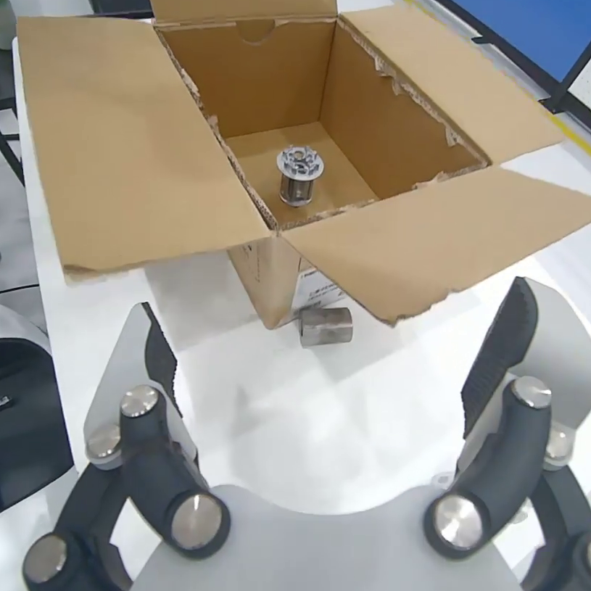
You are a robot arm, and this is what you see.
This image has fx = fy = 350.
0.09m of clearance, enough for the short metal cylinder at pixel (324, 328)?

Yes

